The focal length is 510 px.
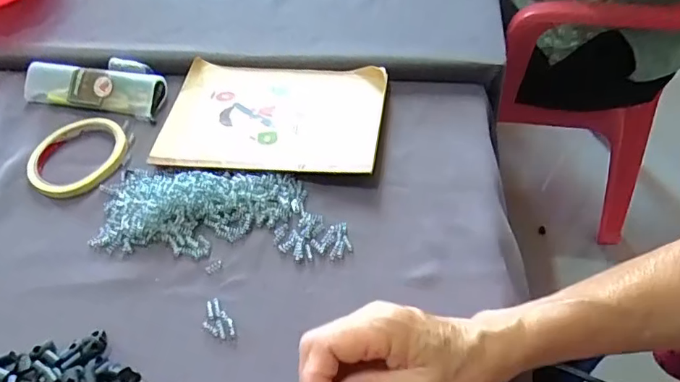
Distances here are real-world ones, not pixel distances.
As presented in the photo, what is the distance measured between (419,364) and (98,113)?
1.414 feet

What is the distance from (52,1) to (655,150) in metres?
1.487

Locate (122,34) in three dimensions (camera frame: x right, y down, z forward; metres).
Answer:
(-0.270, -0.195, 0.638)

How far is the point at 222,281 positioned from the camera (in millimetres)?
393

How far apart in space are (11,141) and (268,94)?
26.6 centimetres

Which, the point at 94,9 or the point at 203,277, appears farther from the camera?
the point at 94,9

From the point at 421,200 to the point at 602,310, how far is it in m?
0.164

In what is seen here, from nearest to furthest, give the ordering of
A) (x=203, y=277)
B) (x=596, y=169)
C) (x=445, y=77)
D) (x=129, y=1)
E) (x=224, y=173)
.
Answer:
(x=203, y=277) → (x=224, y=173) → (x=445, y=77) → (x=129, y=1) → (x=596, y=169)

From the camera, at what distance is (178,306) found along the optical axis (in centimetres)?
38.2

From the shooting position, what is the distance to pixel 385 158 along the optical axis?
1.541ft

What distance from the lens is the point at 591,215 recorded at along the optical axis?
1452 mm

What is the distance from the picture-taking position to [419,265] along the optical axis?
1.285ft

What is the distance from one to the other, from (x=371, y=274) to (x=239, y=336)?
0.106 metres

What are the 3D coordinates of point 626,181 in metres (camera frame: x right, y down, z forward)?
(0.507, -0.016, 0.907)

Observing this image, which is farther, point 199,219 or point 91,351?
point 199,219

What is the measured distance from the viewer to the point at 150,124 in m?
0.531

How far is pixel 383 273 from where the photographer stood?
389 mm

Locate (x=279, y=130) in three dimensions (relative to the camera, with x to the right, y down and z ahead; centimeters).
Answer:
(-5.7, -5.7, 48.8)

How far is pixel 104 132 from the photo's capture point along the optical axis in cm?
51.5

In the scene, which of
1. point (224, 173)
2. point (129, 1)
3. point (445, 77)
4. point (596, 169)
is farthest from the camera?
point (596, 169)

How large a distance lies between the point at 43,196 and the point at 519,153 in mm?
1180

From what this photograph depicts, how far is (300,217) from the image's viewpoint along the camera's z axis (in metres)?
0.426

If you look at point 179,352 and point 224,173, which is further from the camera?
point 224,173
